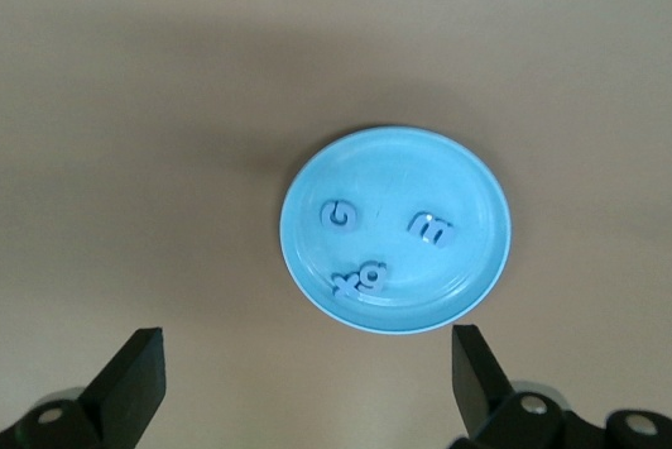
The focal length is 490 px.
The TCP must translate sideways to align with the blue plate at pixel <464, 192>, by 4.7 inches to the right.
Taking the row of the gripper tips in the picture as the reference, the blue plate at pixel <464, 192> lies above it.
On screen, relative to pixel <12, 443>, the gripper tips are higher.
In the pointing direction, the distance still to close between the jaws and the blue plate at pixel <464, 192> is 10.2 inches.
